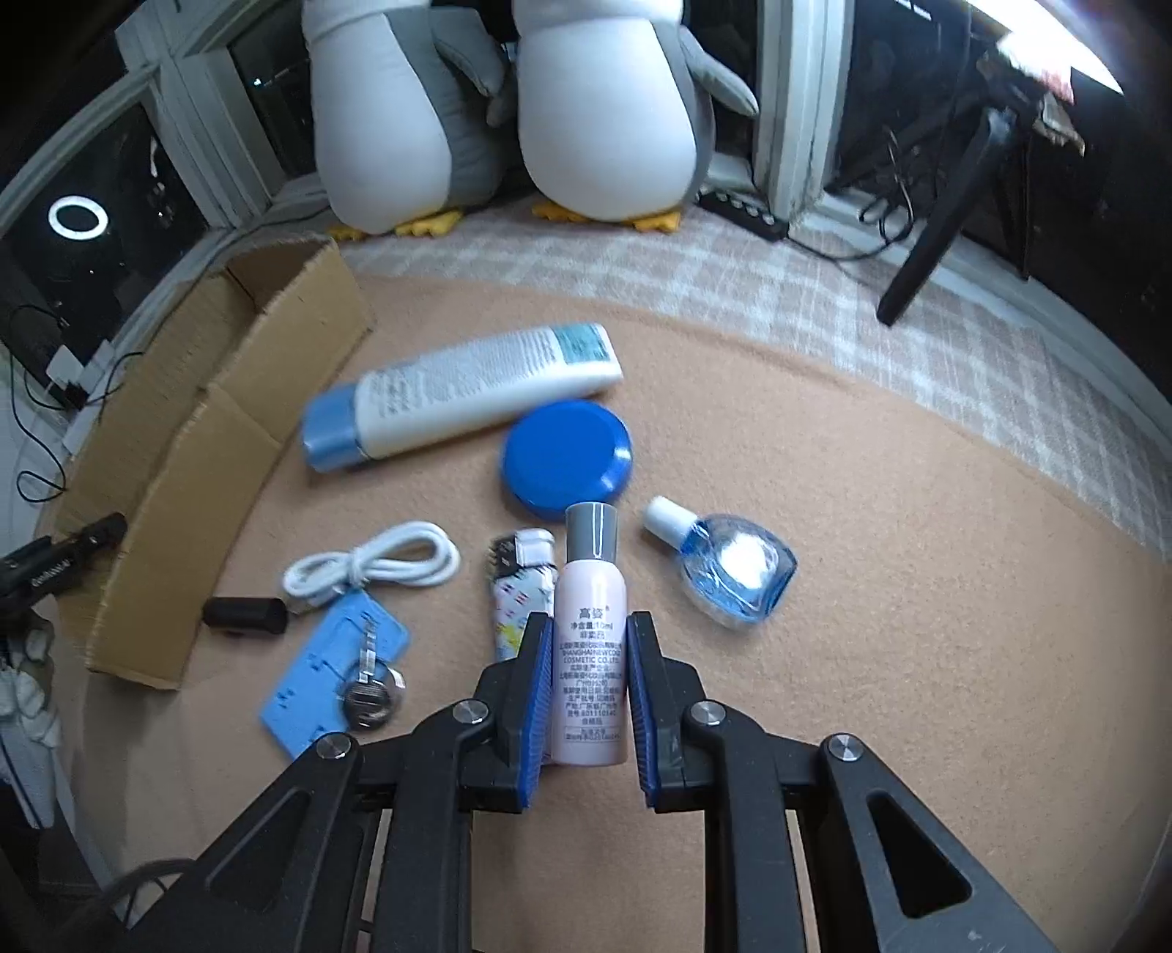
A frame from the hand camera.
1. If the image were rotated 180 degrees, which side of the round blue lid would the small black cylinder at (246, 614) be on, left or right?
right
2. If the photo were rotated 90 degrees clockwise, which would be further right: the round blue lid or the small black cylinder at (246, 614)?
the round blue lid
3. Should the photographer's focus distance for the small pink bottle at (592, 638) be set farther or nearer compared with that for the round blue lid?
nearer
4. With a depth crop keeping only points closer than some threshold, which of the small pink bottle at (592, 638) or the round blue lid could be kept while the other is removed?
the small pink bottle
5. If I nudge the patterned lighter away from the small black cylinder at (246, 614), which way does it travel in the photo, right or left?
right
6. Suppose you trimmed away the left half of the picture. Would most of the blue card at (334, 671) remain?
no
